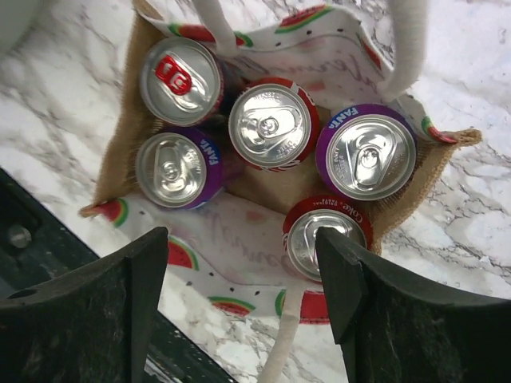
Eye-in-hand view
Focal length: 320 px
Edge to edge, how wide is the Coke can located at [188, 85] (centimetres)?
Around 5.9 cm, I'd say.
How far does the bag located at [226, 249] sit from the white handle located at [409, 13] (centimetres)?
approx 20.3 cm
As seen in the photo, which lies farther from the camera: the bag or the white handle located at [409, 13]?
I'd go with the bag.
